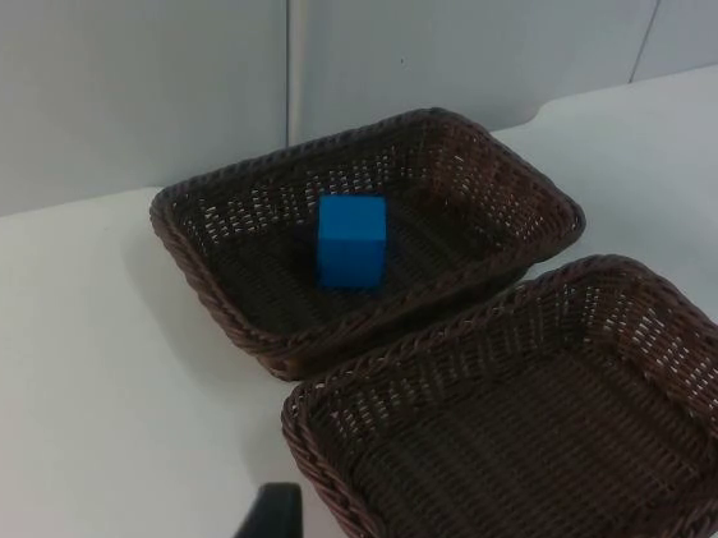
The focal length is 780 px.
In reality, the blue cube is 4.7 cm wide.
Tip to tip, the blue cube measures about 6.9 cm.
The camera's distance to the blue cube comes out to 57.0 cm.
